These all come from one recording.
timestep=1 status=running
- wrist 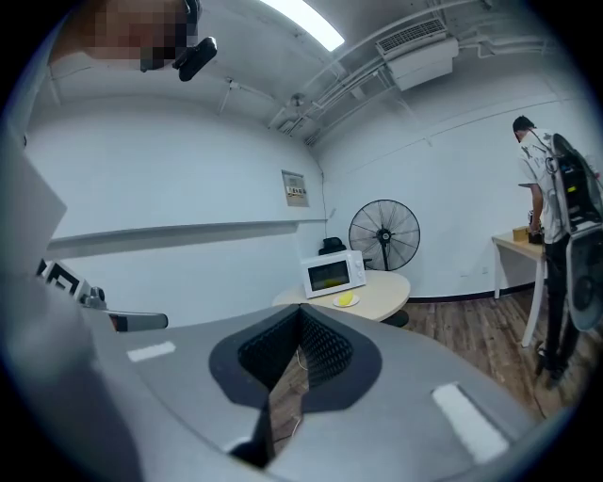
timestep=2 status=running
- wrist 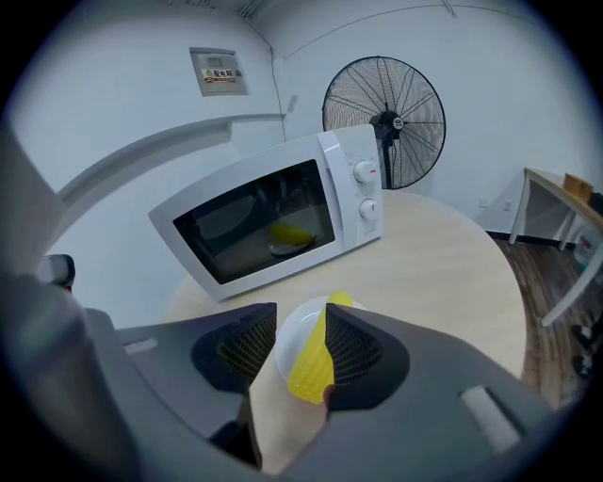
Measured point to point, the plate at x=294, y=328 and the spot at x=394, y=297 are 17 cm apart.
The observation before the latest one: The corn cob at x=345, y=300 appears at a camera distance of 75 cm.
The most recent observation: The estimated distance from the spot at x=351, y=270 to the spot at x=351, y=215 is 12 cm.
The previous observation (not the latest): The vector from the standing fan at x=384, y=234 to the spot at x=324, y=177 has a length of 162 cm.
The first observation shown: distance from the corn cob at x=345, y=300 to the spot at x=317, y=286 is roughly 23 cm
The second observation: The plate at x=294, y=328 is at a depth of 20 cm.
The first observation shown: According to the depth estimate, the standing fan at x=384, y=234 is 142 cm from the camera.
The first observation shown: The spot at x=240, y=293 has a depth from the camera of 138 cm.
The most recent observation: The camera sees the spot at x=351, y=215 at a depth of 25 cm.
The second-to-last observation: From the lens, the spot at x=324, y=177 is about 252 cm away.
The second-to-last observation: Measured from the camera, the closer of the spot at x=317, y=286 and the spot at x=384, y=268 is the spot at x=317, y=286.
